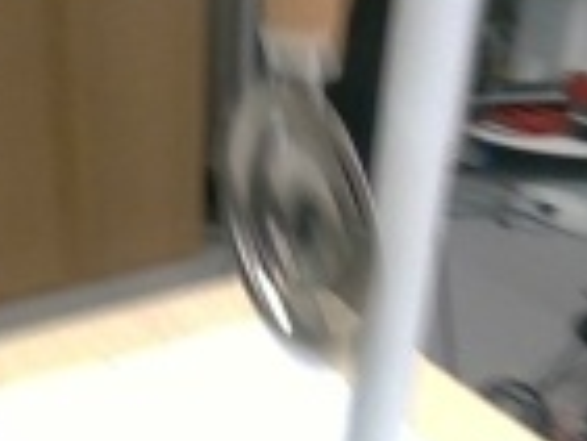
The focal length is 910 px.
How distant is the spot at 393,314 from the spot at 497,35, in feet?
roughly 10.8 ft
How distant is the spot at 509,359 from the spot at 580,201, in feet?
roughly 3.4 ft
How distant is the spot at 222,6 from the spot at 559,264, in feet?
roughly 3.6 ft
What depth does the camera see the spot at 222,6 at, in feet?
It's roughly 7.3 ft from the lens.
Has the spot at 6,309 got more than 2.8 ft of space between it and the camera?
Yep.
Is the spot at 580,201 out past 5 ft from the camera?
Yep.
